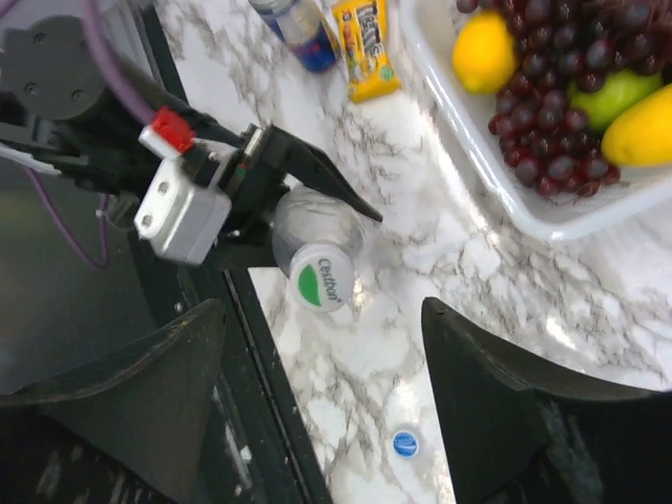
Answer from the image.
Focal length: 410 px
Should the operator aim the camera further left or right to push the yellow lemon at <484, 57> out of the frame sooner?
Left
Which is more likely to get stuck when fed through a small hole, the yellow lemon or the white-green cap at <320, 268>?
The yellow lemon
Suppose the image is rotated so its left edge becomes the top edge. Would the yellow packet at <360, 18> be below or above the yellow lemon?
Above
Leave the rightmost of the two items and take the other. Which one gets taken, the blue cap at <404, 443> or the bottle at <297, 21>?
The bottle
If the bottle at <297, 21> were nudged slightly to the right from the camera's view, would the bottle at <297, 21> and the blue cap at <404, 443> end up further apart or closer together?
Closer together
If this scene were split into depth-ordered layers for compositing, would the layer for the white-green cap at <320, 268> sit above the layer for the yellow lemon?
Yes
